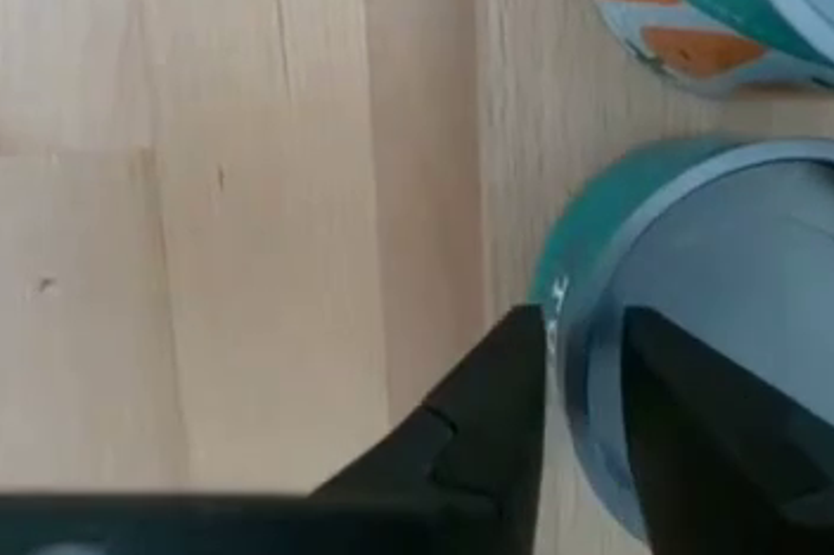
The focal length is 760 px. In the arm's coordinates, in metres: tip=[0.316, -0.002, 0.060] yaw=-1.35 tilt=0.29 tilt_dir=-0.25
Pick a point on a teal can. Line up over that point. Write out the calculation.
Teal can: at (768, 309)
Where the gripper would land: (575, 353)
Gap right in the image ≈ 0.027 m
Gap up in the image ≈ 0.006 m
Image right, in the arm's axes = (cos(yaw), sin(yaw)) = (cos(-1.35), sin(-1.35)) = (0.219, -0.976)
Image up, in the arm's axes = (-sin(yaw), cos(yaw)) = (0.976, 0.219)
Move = gap right × image right + gap up × image up = 0.027 × (0.219, -0.976) + 0.006 × (0.976, 0.219) = (0.012, -0.025) m
Target = tip + move = (0.316, -0.002) + (0.012, -0.025) = (0.328, -0.027) m
Length of the move = √(0.012² + (-0.025)²) = 0.028 m
Lined up to begin with (within 0.02 m)? 0.028 ≥ 0.02, so no
